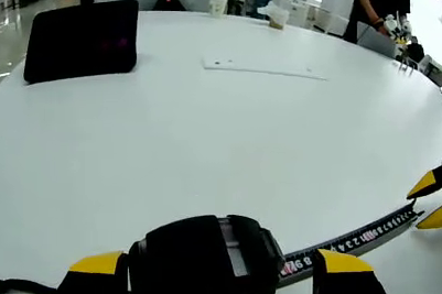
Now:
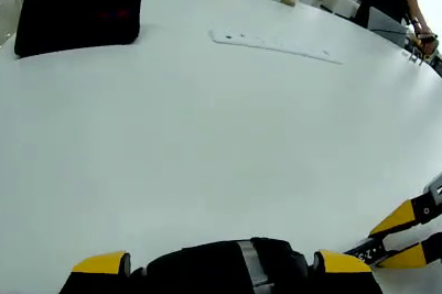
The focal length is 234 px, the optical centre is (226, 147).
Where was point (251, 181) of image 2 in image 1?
[240, 188]
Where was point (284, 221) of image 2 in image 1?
[272, 222]
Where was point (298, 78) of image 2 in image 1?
[285, 96]
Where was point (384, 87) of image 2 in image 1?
[372, 98]
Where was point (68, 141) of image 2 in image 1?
[75, 158]
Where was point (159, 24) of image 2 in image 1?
[154, 54]
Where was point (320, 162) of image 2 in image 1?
[305, 169]
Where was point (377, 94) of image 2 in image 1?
[365, 104]
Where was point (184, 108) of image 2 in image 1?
[178, 128]
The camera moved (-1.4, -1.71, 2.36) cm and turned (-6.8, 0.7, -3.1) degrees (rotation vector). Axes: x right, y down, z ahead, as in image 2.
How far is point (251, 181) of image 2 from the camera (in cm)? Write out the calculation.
Match in image 1: (240, 188)
Lens distortion: small
With the camera's turn undone = (240, 188) rotated by (6.8, -0.7, 3.1) degrees = (235, 160)
Parallax in y = 160 - 181 = -21 px
Pixels from centre = 160 - 147 = 13 px
Depth = (focal length × move down - pixels from centre × move ahead) / parallax = (234 × (-1.71) - 13 × 2.36) / (-21) = (-400.14 - 30.68) / (-21) = -430.82 / (-21) = 20.5 cm
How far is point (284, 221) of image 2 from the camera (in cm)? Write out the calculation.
Match in image 1: (272, 222)
Lens distortion: too large to triangulate
Depth by eye ≈ 19.1 cm
